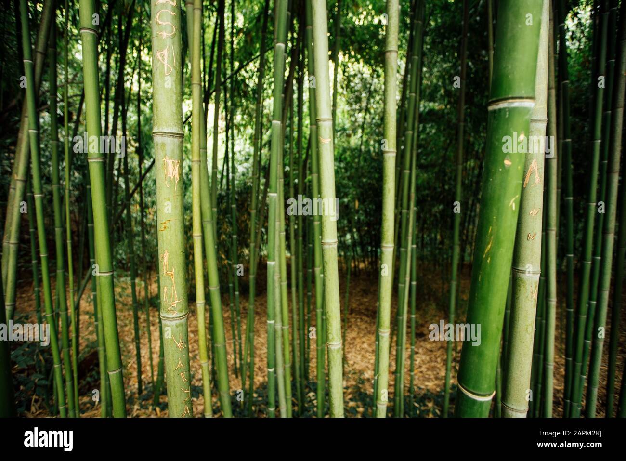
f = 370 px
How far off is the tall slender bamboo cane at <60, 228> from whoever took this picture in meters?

1.60 metres

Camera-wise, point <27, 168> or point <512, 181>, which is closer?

Point <512, 181>

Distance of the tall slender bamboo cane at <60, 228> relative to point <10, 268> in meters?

0.24 metres

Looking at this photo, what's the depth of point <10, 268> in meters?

1.44 metres

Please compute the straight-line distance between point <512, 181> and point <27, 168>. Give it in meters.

1.64 metres

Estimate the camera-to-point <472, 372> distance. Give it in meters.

0.86 metres

